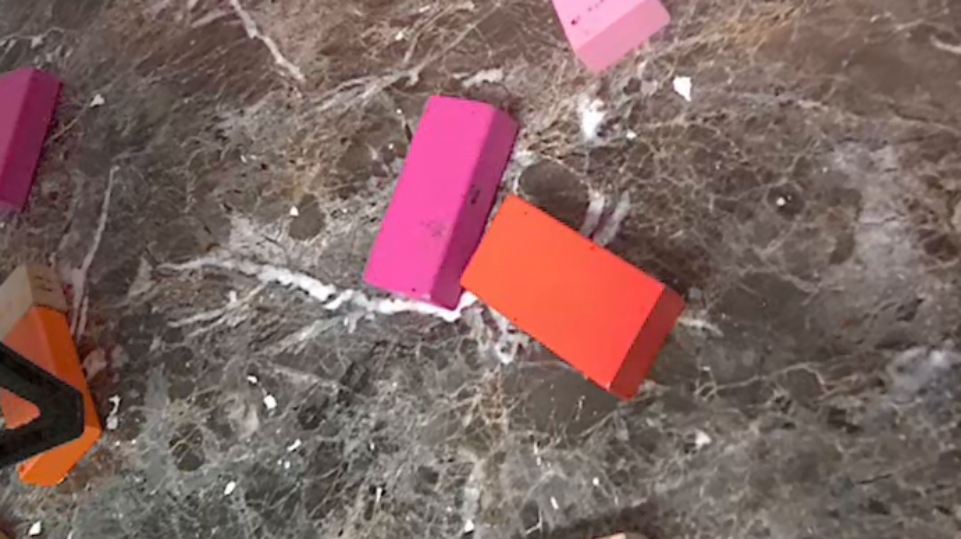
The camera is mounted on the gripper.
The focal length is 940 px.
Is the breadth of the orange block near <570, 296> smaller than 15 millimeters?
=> no
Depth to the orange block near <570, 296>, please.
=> 254 millimeters
